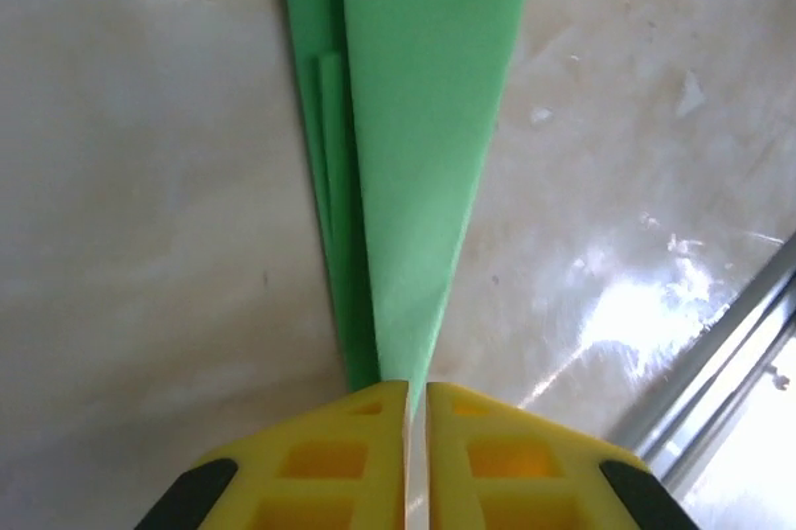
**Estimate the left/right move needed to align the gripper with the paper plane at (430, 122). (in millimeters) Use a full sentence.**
With respect to the gripper tips, the lateral displacement of the paper plane at (430, 122) is 2 mm to the right.

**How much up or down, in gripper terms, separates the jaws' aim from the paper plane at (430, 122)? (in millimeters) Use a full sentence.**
Looking through the wrist camera, the vertical separation between the gripper's forward line and the paper plane at (430, 122) is 47 mm up.

